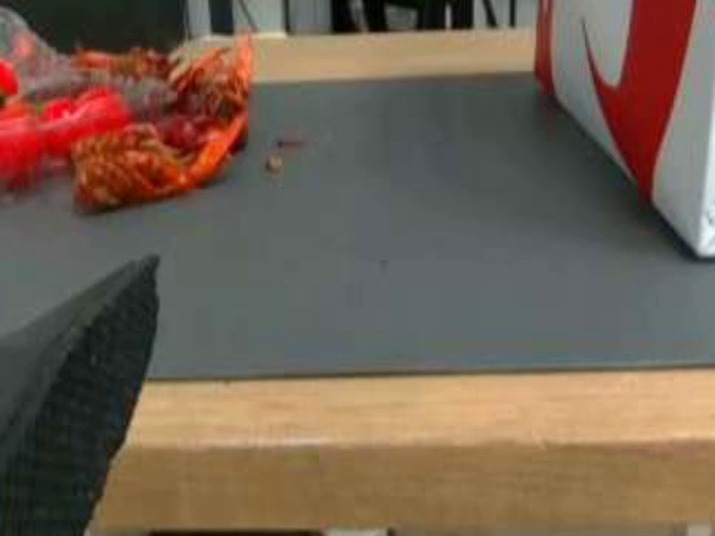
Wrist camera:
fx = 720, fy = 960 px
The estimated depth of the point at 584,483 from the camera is 18.7 centimetres.
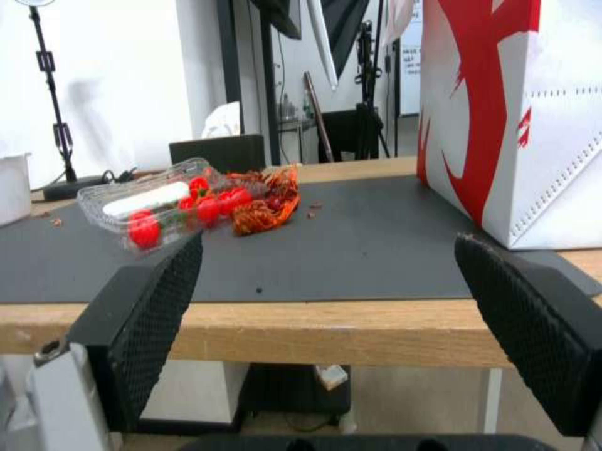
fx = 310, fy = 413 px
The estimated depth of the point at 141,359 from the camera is 7.8 centimetres.
